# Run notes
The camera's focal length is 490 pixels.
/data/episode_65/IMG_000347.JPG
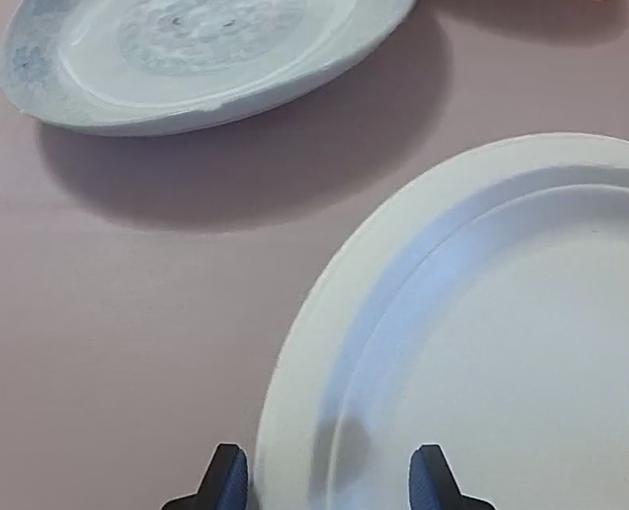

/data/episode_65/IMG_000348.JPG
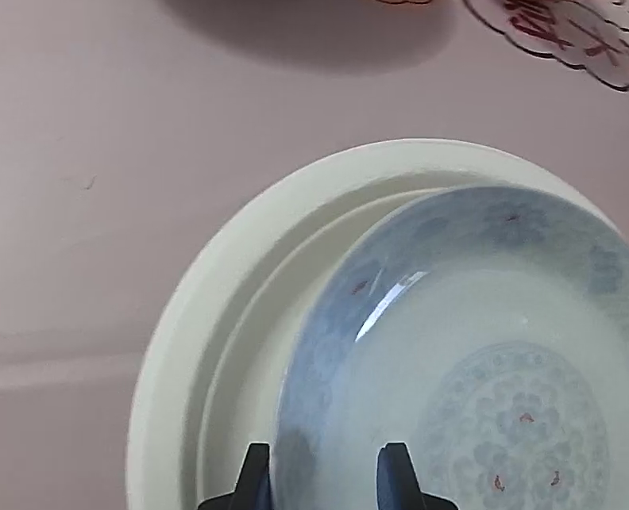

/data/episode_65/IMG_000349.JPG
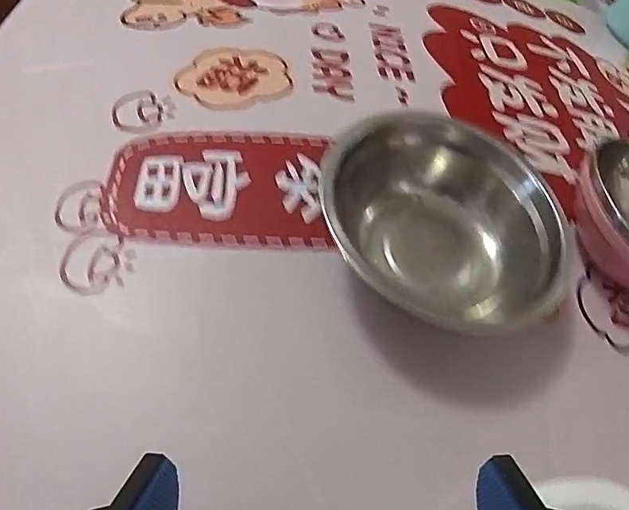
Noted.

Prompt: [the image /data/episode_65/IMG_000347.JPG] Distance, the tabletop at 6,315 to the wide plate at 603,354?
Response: 20.5 cm

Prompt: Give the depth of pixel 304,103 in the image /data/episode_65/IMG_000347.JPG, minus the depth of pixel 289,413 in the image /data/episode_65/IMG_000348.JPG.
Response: 6.6 cm

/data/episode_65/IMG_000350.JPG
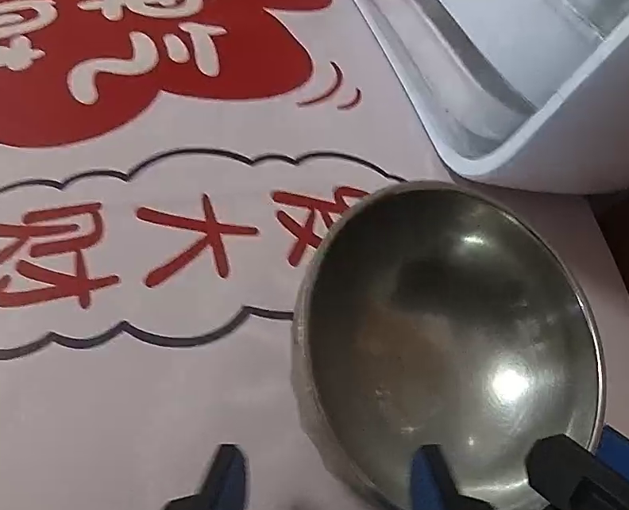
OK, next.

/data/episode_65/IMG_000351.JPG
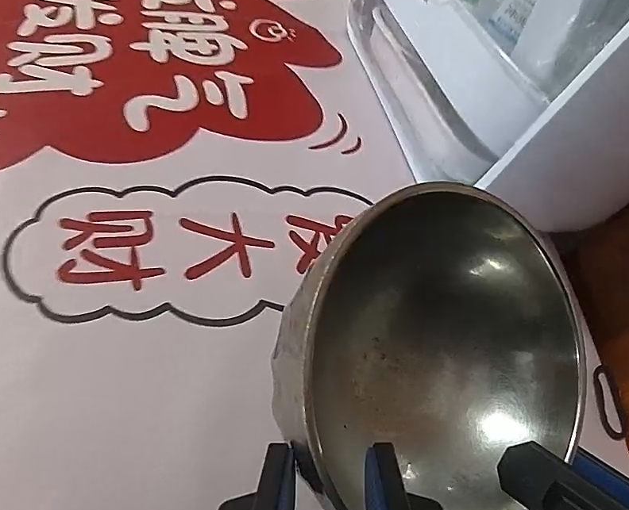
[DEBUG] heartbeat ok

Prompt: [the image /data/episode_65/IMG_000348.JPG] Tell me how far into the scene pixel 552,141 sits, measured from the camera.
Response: 21.9 cm

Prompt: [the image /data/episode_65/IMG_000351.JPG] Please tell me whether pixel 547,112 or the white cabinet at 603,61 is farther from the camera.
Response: pixel 547,112

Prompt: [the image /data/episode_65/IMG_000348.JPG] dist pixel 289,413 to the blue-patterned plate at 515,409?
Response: 8.2 cm

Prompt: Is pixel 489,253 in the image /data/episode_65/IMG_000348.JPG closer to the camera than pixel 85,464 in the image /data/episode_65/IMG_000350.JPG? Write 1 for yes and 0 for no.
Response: 0

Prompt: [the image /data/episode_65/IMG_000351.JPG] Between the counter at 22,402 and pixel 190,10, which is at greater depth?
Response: pixel 190,10

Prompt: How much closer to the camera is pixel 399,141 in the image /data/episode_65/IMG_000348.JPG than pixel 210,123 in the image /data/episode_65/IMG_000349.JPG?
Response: 17.4 cm

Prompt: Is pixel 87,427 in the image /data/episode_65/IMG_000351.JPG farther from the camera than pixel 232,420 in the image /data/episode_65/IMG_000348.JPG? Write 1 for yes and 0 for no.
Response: 1

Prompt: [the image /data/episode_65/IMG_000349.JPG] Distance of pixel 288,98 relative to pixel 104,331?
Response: 22.1 cm

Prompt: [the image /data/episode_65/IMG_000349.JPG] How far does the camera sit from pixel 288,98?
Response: 36.6 cm

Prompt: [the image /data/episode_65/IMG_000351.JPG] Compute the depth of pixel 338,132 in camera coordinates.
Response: 32.4 cm

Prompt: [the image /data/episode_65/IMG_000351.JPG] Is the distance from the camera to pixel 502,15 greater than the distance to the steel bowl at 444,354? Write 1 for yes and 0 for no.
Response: 1

